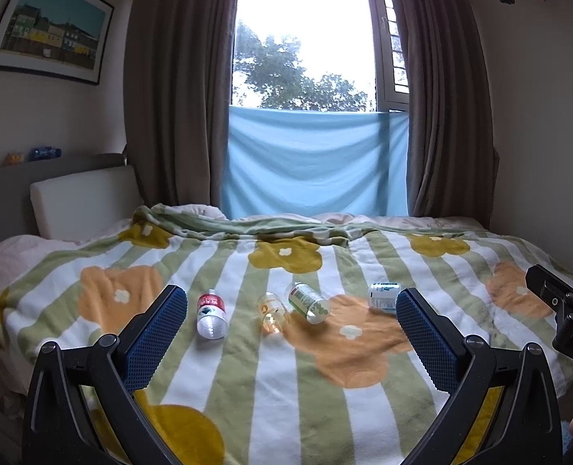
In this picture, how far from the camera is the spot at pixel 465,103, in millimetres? 1018 millimetres
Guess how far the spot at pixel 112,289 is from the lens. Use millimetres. 513 millimetres
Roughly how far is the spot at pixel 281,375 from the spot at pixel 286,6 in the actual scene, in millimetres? 1747 millimetres
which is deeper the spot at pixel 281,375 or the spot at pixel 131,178 the spot at pixel 131,178
